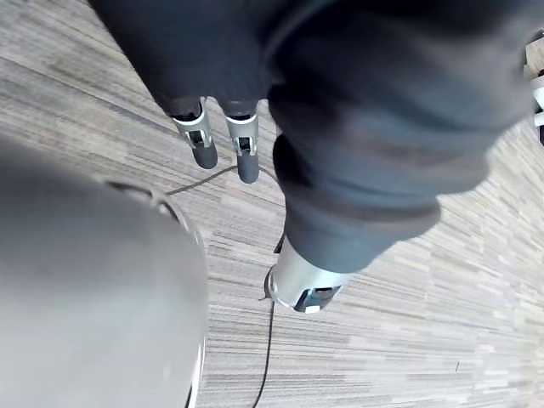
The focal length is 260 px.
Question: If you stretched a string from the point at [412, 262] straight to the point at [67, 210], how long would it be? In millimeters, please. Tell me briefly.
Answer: The real-world distance between the point at [412, 262] and the point at [67, 210] is approximately 1105mm.

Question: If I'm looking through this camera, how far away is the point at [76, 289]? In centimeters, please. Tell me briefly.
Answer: Measured from the camera, the point at [76, 289] is 11.7cm away.

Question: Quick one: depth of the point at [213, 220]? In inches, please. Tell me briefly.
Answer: Relative to the camera, the point at [213, 220] sits at a depth of 25.3in.

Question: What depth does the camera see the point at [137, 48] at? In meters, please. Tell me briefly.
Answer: The camera sees the point at [137, 48] at a depth of 0.068m.

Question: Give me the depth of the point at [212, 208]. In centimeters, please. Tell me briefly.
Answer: Looking through the camera, the point at [212, 208] is about 64.2cm away.

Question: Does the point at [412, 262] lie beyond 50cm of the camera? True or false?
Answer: true

